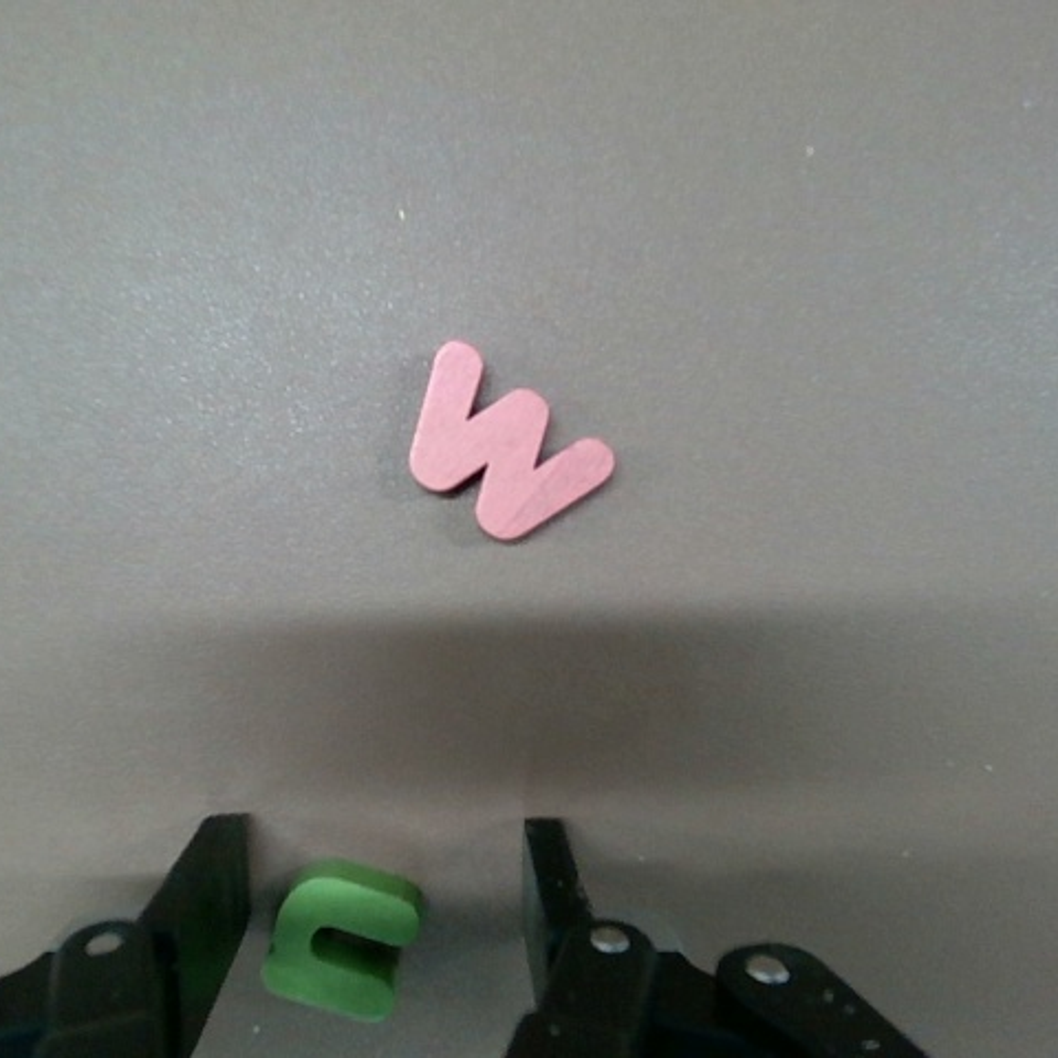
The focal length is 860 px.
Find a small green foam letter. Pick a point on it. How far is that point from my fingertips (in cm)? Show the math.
Where the fingertips would meet: pixel (380, 861), depth: about 16.4 cm
Small green foam letter: pixel (347, 920), depth: about 14.7 cm
Forward = object depth - fingertip depth = 14.7 - 16.4 = -1.7 cm
Right of the fingertips: about -0.5 cm
Down from the fingertips: about 0.4 cm
Straight-line distance = sqrt(forward^2 + right^2 + down^2) = sqrt((-1.7)^2 + (-0.5)^2 + 0.4^2) = 1.8 cm
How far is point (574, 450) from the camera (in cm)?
14.4
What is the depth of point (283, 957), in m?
0.148
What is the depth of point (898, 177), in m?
0.149
